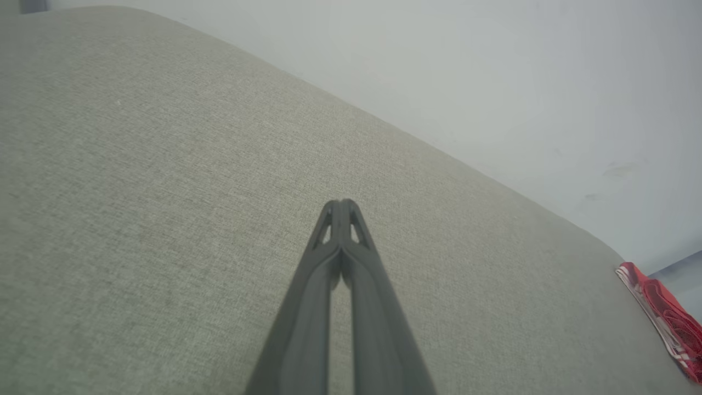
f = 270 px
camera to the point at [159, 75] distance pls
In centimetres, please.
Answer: 27
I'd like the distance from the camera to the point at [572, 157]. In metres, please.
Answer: 0.67
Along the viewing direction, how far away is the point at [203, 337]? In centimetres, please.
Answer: 14
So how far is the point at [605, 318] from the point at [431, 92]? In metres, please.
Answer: 0.50
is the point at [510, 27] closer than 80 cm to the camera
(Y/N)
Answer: Y
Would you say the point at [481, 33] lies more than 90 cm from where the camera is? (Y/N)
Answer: N
